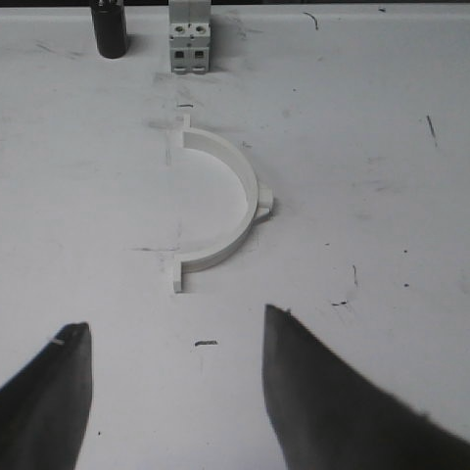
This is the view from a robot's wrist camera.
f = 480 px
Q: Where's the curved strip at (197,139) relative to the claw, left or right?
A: Right.
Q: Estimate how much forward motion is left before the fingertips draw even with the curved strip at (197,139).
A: 30.0 centimeters.
